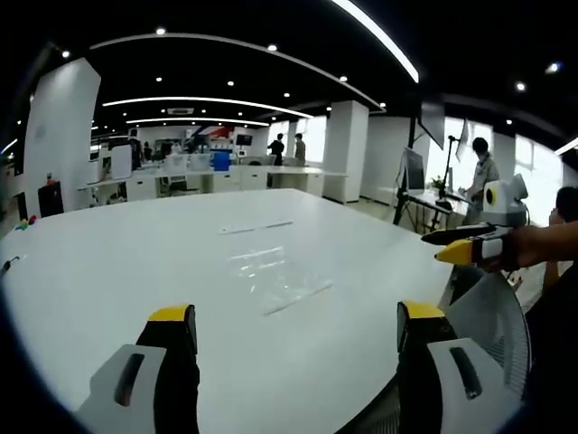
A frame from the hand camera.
1. What's the distance to the surface at [364, 180] from the camera position? I need it in cm. No need to be exact. Just the number.
522
2. The surface at [325, 182] is how far from the camera? I need it in cm. No need to be exact. Just the number.
481
3. For the log: distance between the surface at [279, 161] and the surface at [198, 218]? I need it in cm. No need to be exact. Just the number.
417
4. depth from camera for the surface at [408, 344]
I need it in cm. No need to be exact. Just the number.
6
5. How do the surface at [274, 183] and the surface at [166, 316] compare, which is closer to the camera?
surface at [166, 316]
6. In this picture, how far from the camera is the surface at [279, 161]? I need it in cm. No need to be exact. Just the number.
462
7. how far away is the surface at [198, 218] from the camera in this shot
I need it in cm. No need to be exact. Just the number.
70
8. What's the straight distance from the surface at [364, 180] over to the surface at [166, 316]? I need it in cm. No need to be exact. Just the number.
567
